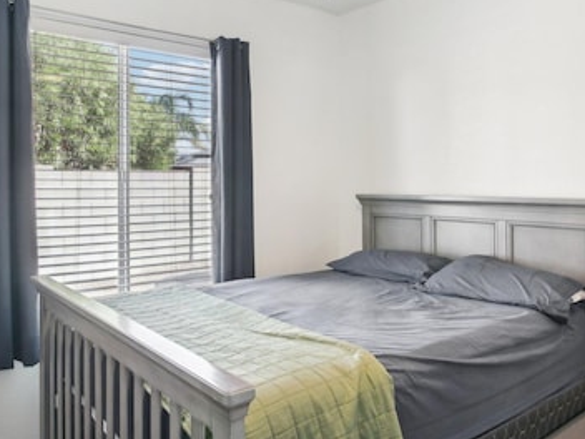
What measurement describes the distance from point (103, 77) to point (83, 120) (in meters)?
0.27

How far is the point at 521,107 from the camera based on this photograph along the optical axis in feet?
9.45

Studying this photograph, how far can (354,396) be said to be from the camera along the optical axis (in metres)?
1.50

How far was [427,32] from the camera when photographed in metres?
3.30

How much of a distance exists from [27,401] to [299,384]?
6.10ft

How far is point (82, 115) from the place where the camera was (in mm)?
2765

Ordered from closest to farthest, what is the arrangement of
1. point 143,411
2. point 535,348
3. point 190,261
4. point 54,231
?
point 143,411 < point 535,348 < point 54,231 < point 190,261

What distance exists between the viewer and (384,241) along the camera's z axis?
142 inches

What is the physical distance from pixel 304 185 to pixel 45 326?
6.70ft

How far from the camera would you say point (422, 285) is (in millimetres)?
2878

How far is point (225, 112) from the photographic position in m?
3.18

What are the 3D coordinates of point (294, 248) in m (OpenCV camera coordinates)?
(0.01, 0.20, 3.72)

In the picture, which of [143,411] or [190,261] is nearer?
[143,411]

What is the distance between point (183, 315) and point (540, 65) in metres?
2.24

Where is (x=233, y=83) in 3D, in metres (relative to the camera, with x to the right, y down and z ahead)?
(-0.37, -0.85, 3.20)

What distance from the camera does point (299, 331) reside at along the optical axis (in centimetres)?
192

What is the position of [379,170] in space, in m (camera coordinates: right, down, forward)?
(0.60, -0.35, 3.66)

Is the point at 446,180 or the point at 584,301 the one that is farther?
the point at 446,180

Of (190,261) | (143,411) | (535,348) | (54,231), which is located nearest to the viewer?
(143,411)

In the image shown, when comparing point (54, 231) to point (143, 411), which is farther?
point (54, 231)

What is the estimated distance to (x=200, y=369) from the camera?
3.73 ft

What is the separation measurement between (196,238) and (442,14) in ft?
6.81

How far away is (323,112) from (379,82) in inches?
18.4
